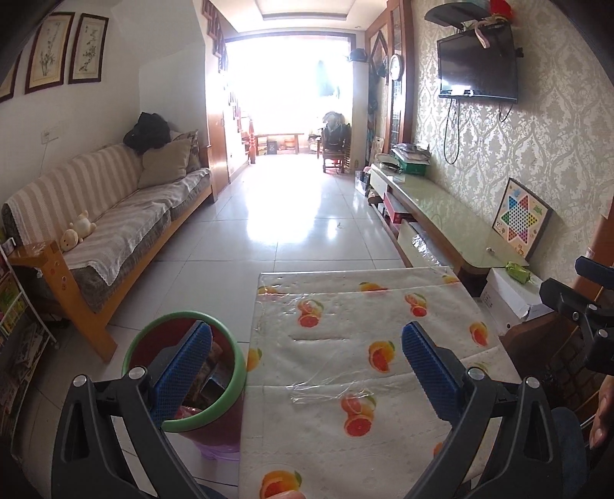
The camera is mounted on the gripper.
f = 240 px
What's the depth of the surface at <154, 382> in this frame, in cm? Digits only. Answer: 6.1
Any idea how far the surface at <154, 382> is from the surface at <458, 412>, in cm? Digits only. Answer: 10.5
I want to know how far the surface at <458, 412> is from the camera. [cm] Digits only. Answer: 5.4
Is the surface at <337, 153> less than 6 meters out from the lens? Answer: Yes
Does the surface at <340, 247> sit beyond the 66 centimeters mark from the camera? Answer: Yes
